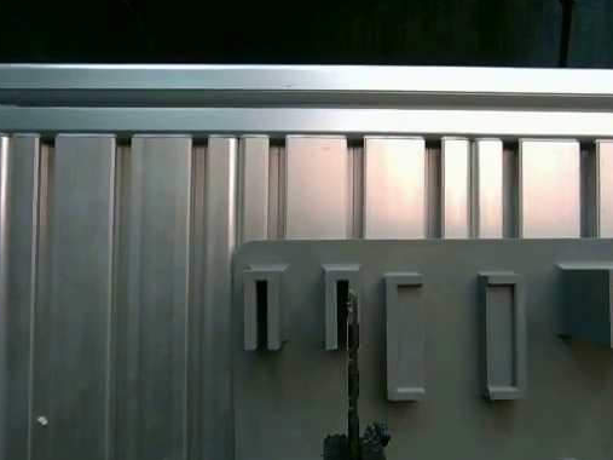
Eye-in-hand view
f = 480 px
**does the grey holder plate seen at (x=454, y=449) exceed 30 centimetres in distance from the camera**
No.

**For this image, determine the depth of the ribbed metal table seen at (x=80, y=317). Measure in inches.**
Somewhere near 9.5 inches.

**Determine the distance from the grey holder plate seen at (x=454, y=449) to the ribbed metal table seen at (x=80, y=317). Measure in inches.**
They're about 7.7 inches apart.

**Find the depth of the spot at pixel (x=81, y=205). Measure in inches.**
The depth is 9.7 inches.

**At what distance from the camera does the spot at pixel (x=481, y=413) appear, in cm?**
About 22.7 centimetres.

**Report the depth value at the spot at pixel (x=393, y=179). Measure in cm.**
The depth is 24.2 centimetres.

